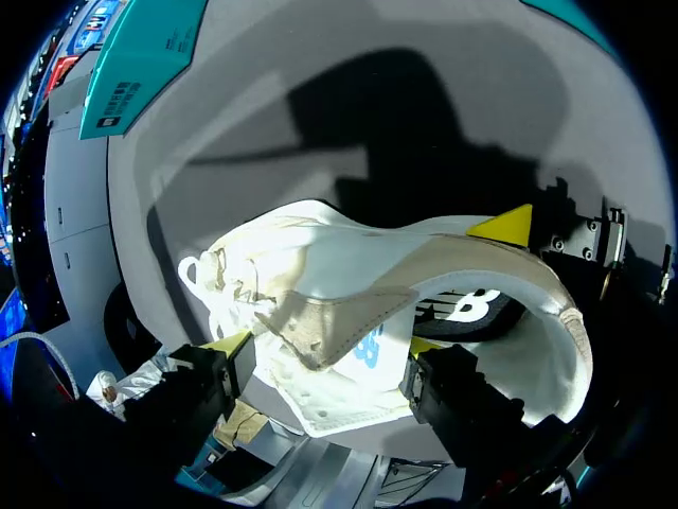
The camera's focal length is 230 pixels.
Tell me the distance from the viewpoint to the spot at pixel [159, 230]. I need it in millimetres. About 302 millimetres
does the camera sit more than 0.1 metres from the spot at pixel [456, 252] No
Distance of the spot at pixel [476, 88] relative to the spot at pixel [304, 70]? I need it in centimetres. About 13.6 centimetres
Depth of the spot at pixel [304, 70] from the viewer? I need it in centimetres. About 14.1 centimetres
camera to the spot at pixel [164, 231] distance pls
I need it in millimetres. About 293 millimetres
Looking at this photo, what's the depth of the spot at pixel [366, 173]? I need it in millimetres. About 152 millimetres
